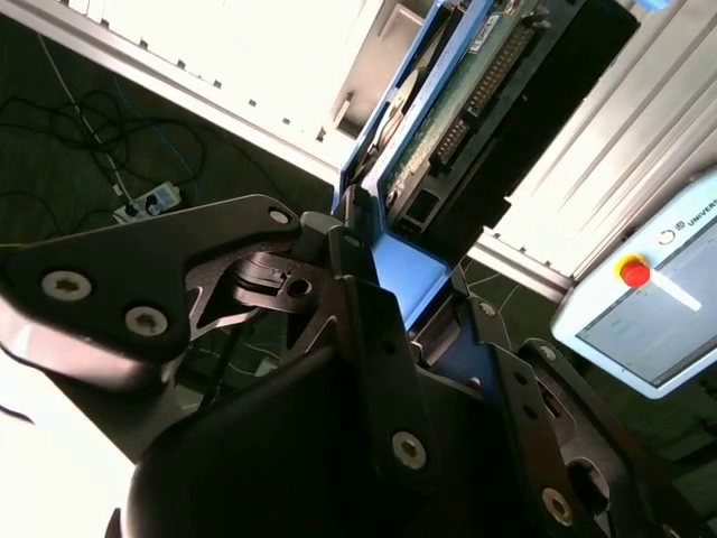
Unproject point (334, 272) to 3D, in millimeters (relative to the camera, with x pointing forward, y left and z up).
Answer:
(103, 5, -1)

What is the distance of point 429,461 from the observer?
67 millimetres

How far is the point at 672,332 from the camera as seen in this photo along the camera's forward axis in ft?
1.829

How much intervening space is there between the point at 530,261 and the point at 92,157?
4.441 ft

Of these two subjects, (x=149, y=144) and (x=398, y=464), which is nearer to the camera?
(x=398, y=464)

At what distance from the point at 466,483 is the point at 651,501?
0.142 feet

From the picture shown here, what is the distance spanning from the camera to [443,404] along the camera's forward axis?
88 millimetres

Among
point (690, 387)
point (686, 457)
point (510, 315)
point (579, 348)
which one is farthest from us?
point (686, 457)

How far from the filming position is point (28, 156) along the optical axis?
4.459ft

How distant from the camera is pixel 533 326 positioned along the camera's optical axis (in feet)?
5.452

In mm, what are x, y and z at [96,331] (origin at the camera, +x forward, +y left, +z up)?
(63, 37, -9)

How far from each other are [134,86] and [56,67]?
219 mm

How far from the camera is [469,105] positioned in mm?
119

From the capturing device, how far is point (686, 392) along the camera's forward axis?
1775mm

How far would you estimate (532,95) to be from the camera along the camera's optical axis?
0.110m

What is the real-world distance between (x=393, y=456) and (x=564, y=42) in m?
0.100

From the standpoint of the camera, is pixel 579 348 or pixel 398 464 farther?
pixel 579 348

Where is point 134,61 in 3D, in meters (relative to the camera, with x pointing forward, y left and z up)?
(0.456, 0.231, 0.214)

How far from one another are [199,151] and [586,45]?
138.5 cm

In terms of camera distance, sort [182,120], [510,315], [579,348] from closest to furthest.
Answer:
[579,348]
[182,120]
[510,315]

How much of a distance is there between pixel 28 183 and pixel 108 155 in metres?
0.292

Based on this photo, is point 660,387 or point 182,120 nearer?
point 660,387

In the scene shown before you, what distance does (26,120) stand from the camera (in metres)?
1.310
